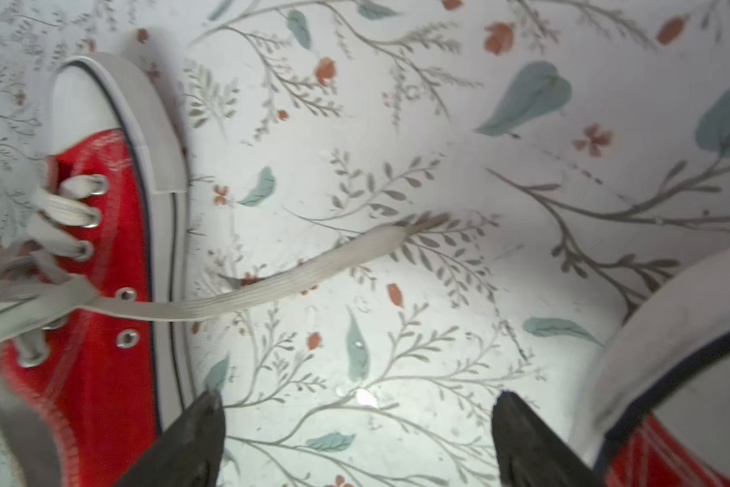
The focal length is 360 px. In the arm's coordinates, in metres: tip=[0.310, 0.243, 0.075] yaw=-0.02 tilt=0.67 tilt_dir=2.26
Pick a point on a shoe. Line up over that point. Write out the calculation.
Shoe: at (77, 294)
Spot straight below the gripper: (431, 342)
Offset right in the picture ≈ -0.144 m
Offset up in the picture ≈ 0.015 m
Picture right, in the arm's axes = (cos(yaw), sin(yaw)) = (cos(-0.02), sin(-0.02)) = (1.000, -0.020)
Picture up, in the arm's axes = (-sin(yaw), cos(yaw)) = (0.020, 1.000)
Move = offset right × picture right + offset up × picture up = -0.144 × (1.000, -0.020) + 0.015 × (0.020, 1.000) = (-0.144, 0.018) m
New position = tip + move = (0.310, 0.243) + (-0.144, 0.018) = (0.166, 0.261) m
Length of the move = √((-0.144)² + 0.018²) = 0.145 m
Lined up before moving (within 0.02 m)? 0.145 ≥ 0.02, so no
